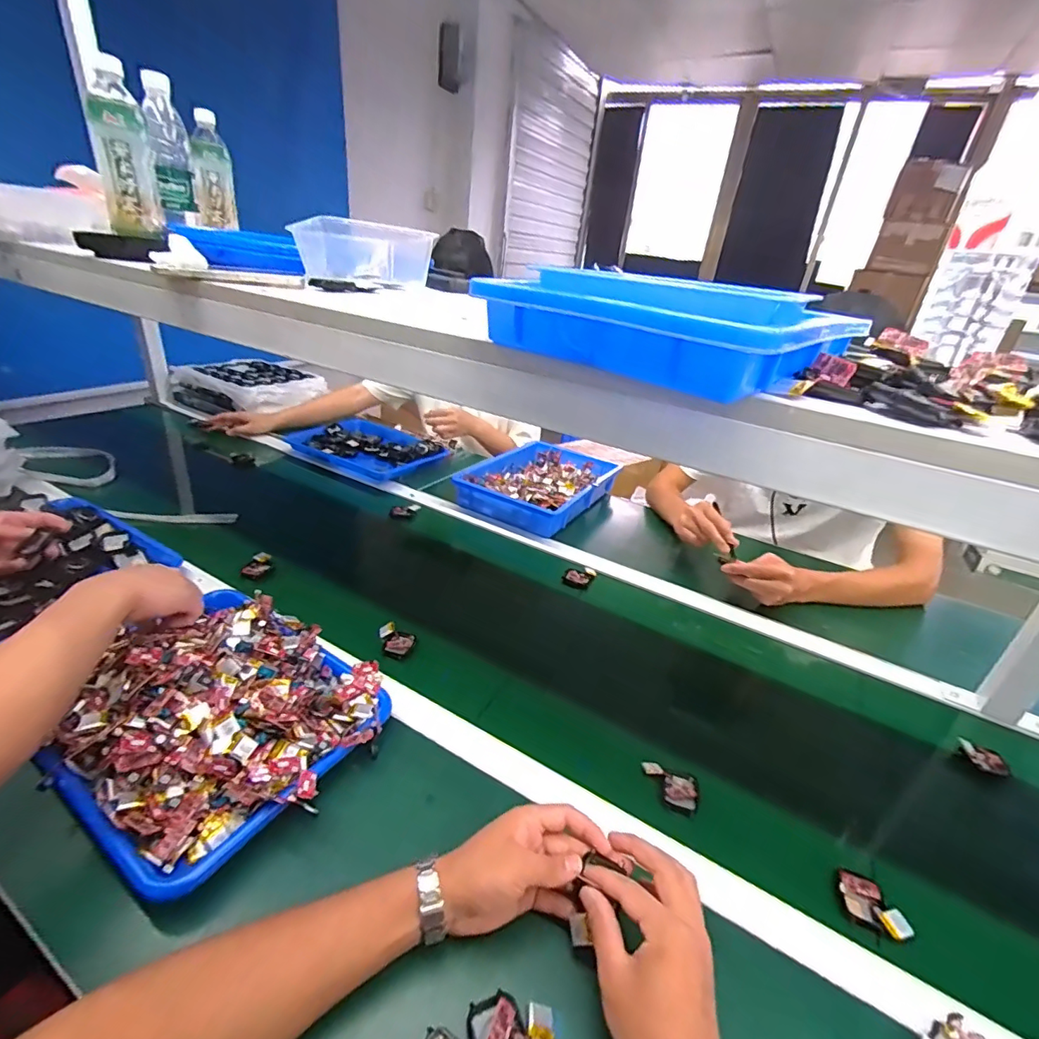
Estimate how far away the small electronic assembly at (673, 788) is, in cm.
54.0
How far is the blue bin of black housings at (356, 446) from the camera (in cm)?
120.2
